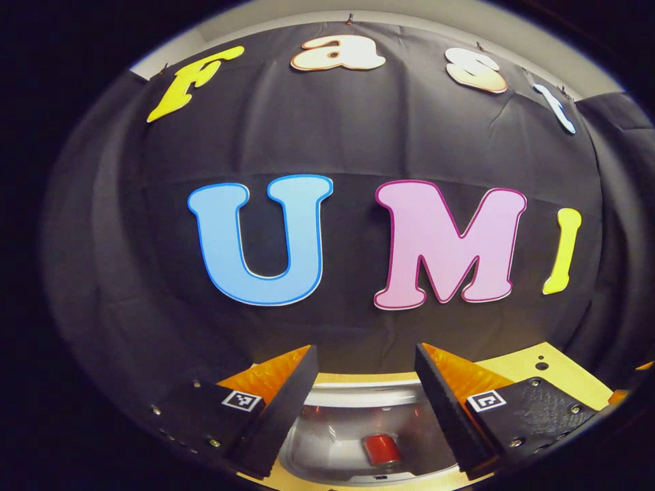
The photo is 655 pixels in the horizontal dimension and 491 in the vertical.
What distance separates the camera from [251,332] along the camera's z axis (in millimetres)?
527

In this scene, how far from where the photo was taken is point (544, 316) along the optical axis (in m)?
0.39

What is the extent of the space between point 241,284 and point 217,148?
36.1cm

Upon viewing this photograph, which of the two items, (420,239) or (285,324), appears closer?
(420,239)

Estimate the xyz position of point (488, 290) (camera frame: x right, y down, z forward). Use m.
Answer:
(0.382, 0.122, 0.413)

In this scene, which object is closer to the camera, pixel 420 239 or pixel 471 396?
pixel 471 396

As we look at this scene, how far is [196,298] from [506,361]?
3.311 ft

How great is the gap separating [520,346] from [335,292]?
2.191 feet

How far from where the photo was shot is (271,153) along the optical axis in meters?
0.41

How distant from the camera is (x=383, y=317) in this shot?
470 millimetres

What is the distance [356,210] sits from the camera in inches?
16.54

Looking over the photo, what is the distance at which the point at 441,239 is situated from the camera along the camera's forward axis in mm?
405

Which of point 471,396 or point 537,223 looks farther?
point 537,223

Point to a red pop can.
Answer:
(380, 447)

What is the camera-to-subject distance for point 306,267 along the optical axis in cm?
45.0

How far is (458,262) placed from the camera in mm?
410

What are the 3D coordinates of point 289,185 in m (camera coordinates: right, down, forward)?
(-0.078, -0.135, 0.417)

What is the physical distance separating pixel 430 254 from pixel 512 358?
596 millimetres
